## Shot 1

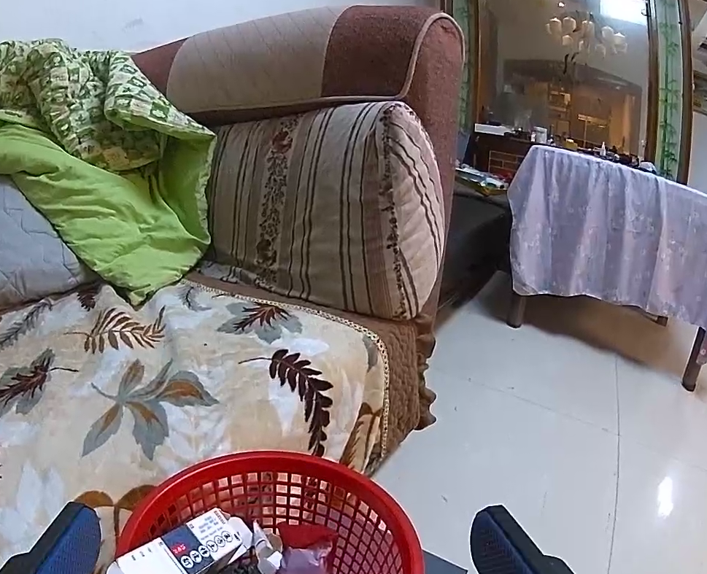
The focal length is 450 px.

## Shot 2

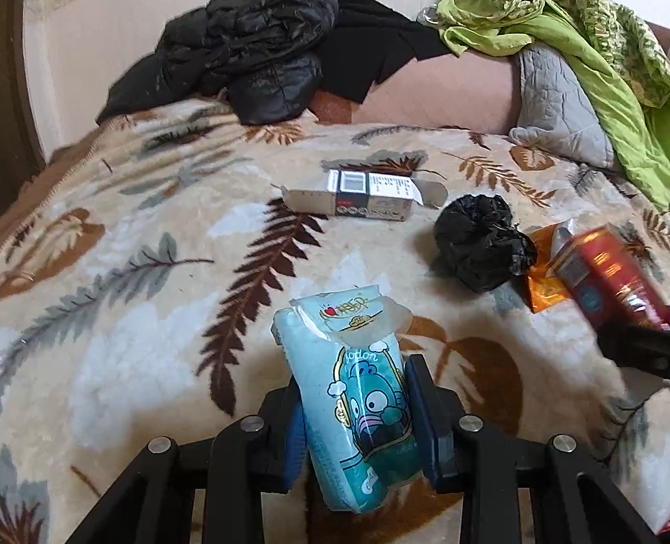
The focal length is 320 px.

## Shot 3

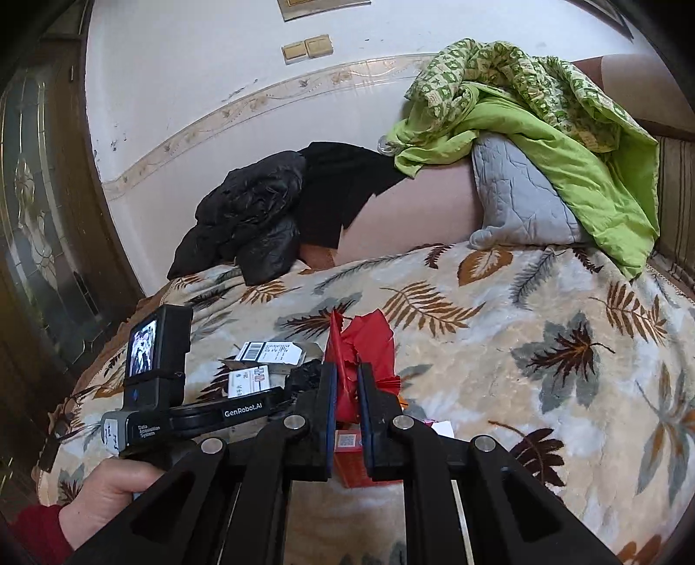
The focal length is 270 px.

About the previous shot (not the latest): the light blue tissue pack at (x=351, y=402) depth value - 3.6 inches
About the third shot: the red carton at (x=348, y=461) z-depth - 6.6 inches
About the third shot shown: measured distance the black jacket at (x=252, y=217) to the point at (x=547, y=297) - 25.8 inches
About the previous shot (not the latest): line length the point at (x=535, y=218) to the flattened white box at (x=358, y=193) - 8.4 inches
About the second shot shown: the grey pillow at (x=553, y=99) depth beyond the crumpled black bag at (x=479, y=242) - 11.1 inches
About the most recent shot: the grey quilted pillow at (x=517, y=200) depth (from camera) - 17.1 inches
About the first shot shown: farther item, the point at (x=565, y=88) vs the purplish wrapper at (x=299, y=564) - the point at (x=565, y=88)
